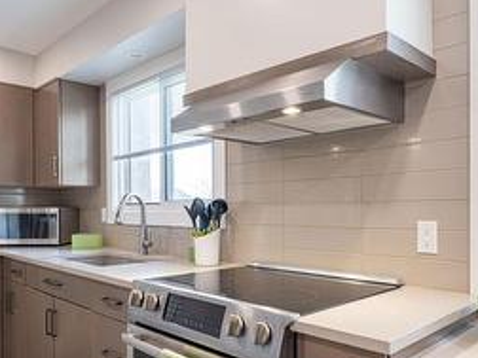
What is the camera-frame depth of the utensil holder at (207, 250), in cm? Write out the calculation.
Opposite edges: (209, 232), (209, 267)
Real size across the line of sight ≈ 17.8 cm
Size in the image = 267 − 232 = 35 px
Focal length ≈ 420 px
Distance = focal length × real size ÷ size in the image = 420 × 17.8 ÷ 35 = 213.6 cm
